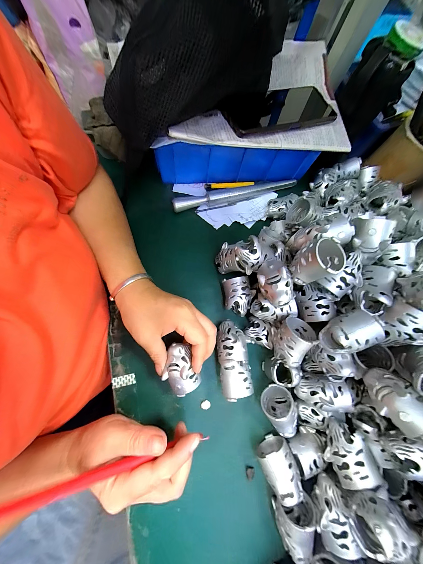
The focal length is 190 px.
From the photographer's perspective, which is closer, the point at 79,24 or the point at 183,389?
the point at 183,389

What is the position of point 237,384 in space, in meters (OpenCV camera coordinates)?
(0.030, 0.119, 0.215)

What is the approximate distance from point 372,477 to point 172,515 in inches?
8.52

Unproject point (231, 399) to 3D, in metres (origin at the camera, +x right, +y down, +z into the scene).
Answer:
(0.023, 0.134, 0.213)

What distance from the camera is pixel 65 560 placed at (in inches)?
13.73

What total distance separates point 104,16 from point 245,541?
8.119 feet

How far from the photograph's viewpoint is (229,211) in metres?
0.330

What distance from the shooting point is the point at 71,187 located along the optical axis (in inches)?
7.53

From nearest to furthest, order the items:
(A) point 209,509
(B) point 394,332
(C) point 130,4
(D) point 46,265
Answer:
(D) point 46,265
(B) point 394,332
(A) point 209,509
(C) point 130,4

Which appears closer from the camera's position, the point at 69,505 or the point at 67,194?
the point at 67,194

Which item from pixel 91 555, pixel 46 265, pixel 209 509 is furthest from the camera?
pixel 91 555

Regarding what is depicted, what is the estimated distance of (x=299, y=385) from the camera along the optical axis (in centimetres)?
22.4

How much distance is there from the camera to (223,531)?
0.213 metres

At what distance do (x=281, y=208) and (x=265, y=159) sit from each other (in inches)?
3.51

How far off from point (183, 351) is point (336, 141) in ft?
1.205

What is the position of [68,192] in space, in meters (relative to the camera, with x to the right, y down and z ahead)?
(-0.148, -0.093, 0.193)

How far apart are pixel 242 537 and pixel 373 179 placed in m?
0.561

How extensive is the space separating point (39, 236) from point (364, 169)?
1.612ft

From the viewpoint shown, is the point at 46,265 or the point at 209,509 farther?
the point at 209,509

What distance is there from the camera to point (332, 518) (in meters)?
0.187

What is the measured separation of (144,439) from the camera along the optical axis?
160 mm

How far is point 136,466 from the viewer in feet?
0.518

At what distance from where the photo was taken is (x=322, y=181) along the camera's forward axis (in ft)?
1.090
